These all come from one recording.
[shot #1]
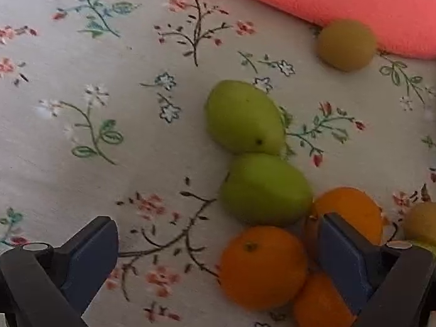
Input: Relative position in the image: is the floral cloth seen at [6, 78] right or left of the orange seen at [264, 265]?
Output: left
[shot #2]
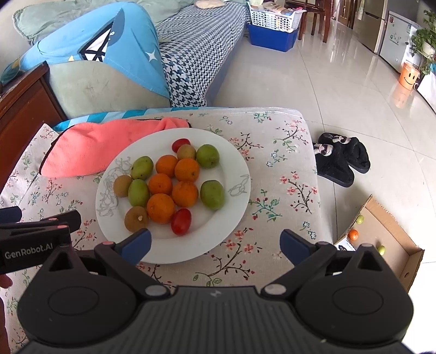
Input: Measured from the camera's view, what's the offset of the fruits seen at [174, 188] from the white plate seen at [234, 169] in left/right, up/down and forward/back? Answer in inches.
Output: left by 2.8, down by 0.9, back by 1.2
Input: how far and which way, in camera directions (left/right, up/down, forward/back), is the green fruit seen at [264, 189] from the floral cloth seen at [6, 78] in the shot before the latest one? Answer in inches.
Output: right by 4.4, down by 1.7, back by 0.8
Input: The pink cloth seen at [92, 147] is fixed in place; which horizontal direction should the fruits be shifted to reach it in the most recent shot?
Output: left
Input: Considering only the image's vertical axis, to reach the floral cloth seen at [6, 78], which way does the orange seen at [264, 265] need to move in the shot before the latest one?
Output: up
